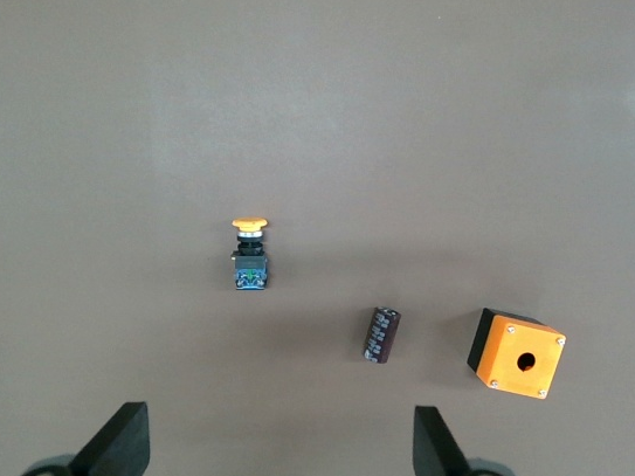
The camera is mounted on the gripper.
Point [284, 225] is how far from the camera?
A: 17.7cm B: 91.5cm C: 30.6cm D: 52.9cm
D
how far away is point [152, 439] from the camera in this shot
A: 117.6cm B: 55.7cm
B
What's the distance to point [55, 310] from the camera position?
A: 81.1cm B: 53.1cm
B
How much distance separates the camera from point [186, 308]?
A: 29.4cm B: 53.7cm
B
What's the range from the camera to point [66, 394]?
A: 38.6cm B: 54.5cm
B
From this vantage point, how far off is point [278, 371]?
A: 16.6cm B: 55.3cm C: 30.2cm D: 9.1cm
B
